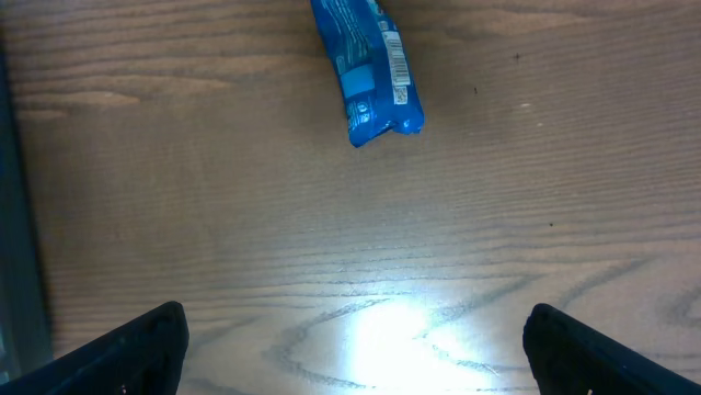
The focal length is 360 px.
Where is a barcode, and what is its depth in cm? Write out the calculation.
Location: (392, 42)
Edge pixels: (392, 31), (402, 84)
Size in pixels = √((402 − 392)² + (84 − 31)²) = 54 px
True size ≈ 3.5 cm
Depth = focal length × true size / size in pixels = 360 × 3.5 / 54 = 23.3 cm
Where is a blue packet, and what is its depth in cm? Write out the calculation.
Location: (358, 33)
Edge pixels: (336, 74), (404, 55)
Size in pixels = √((404 − 336)² + (74 − 55)²) = 71 px
True size ≈ 4.6 cm
Depth = focal length × true size / size in pixels = 360 × 4.6 / 71 = 23.3 cm
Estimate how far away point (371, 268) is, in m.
0.276
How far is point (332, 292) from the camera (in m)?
0.279
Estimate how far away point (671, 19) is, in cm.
25.3
